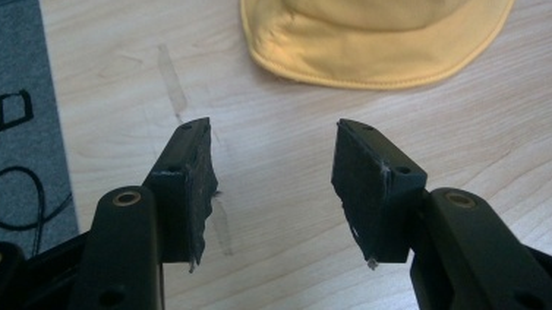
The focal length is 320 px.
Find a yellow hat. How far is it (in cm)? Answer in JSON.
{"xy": [375, 24], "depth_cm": 17.2}
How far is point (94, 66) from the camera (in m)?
0.227
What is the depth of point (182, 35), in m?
0.231
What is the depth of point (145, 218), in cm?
6.5
